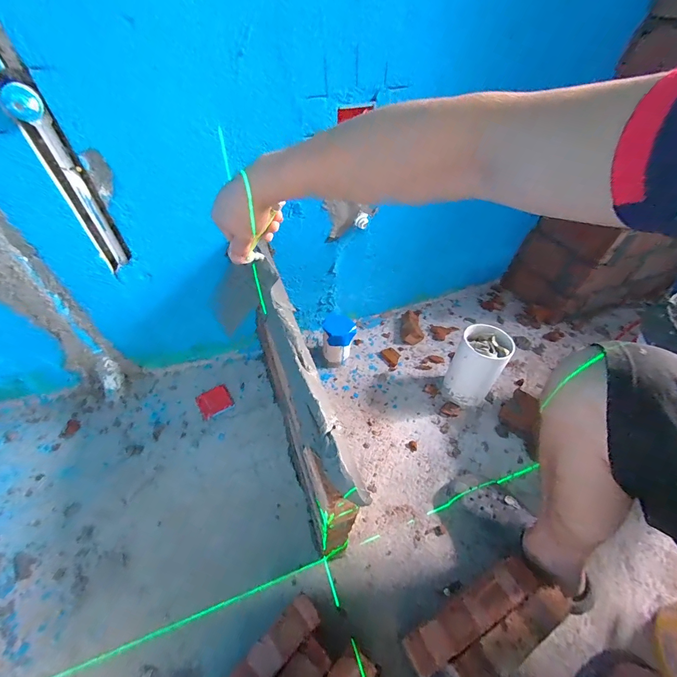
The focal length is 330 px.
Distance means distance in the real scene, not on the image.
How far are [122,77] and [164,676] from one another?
0.88 metres

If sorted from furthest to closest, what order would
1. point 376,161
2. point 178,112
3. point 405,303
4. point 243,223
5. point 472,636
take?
point 405,303, point 178,112, point 472,636, point 243,223, point 376,161

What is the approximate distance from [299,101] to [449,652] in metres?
0.88

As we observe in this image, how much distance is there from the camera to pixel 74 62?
1.429 feet

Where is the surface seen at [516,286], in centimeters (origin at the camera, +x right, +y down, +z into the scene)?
(61.8, -18.1, 113.5)

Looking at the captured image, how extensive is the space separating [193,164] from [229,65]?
0.522 ft

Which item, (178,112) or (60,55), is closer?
(60,55)

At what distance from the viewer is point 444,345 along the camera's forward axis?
3.237ft

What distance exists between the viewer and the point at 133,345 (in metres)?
0.79

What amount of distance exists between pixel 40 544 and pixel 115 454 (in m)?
0.18

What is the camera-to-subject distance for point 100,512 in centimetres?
63.4

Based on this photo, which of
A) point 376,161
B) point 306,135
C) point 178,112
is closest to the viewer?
point 376,161

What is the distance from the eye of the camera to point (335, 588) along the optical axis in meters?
0.58

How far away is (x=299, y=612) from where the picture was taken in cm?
47.2

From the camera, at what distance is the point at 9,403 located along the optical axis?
77.4 cm

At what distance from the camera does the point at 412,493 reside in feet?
2.27

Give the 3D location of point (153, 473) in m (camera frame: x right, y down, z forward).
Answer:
(-0.381, 0.279, 0.676)

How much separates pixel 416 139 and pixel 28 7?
19.93 inches

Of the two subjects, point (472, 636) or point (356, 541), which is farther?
point (356, 541)

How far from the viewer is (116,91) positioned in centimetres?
47.2

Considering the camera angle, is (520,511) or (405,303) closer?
(520,511)

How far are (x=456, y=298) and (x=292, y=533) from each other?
0.90m

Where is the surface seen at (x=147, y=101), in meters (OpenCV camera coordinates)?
(-0.288, -0.356, 0.493)
